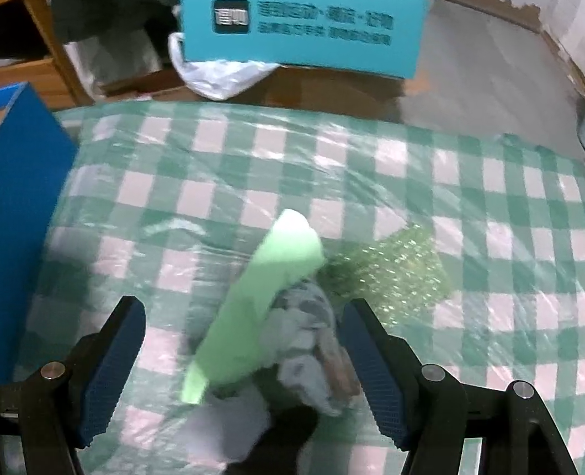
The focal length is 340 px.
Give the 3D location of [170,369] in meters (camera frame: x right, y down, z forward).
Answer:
(-0.093, 0.107, 0.243)

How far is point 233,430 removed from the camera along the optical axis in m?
0.23

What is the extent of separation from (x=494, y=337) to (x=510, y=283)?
0.183 feet

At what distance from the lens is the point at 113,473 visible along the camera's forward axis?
0.628 ft

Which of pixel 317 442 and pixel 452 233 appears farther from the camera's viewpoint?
pixel 452 233

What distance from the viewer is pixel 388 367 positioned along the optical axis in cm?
8.1

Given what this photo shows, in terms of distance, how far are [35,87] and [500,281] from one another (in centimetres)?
108.5

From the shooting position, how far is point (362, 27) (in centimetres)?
39.6

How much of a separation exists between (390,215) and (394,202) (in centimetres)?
1.4

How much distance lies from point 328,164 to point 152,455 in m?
0.30

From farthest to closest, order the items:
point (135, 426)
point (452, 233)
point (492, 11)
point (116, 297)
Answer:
point (492, 11), point (452, 233), point (116, 297), point (135, 426)

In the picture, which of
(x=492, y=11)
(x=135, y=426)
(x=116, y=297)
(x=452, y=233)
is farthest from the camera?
(x=492, y=11)

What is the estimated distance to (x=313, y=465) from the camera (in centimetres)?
21.7

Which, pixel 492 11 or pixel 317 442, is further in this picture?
pixel 492 11

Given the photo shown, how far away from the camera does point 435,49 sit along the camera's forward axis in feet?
3.26

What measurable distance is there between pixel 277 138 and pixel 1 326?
314mm

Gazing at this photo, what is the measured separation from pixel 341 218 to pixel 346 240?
0.02m

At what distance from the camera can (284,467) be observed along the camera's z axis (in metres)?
0.20

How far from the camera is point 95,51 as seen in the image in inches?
23.05

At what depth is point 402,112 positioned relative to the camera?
84.8 cm

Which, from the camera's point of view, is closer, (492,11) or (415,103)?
(415,103)

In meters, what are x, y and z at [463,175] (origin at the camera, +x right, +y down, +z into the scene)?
(0.177, -0.060, 0.314)

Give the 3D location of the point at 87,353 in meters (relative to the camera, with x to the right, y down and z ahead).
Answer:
(-0.053, 0.032, 0.074)
